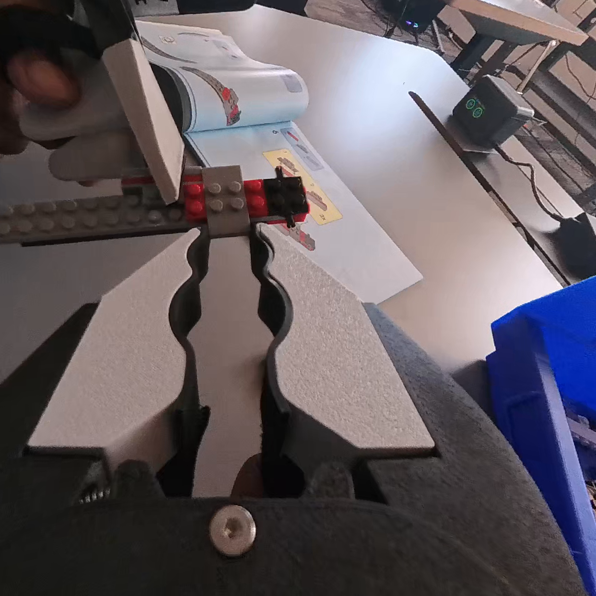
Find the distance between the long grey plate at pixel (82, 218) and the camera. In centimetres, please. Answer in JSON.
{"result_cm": 14}

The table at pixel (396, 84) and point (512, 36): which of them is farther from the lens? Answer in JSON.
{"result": "point (512, 36)"}

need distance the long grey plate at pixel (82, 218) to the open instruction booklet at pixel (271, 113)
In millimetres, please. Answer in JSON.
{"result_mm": 250}

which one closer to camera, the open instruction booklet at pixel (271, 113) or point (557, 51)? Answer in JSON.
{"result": "open instruction booklet at pixel (271, 113)"}

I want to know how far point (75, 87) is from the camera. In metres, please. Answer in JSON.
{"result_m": 0.14}

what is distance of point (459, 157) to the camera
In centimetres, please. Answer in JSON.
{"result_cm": 52}

